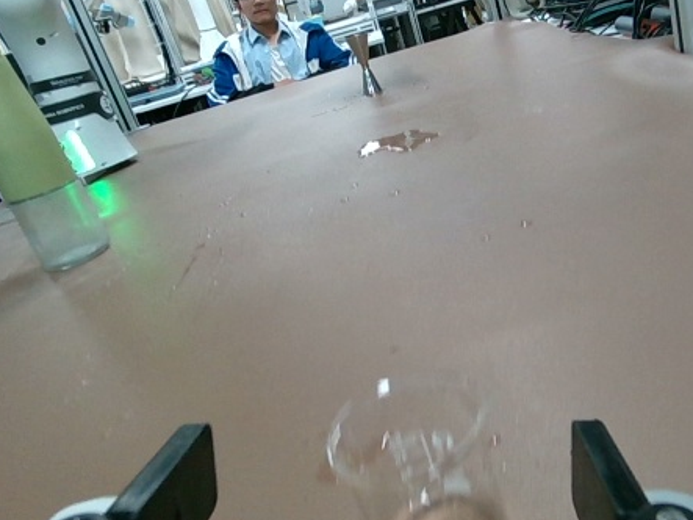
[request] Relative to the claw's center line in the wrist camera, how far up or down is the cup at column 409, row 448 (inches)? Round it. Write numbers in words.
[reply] two inches down
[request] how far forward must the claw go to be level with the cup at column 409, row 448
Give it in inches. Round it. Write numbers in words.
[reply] four inches
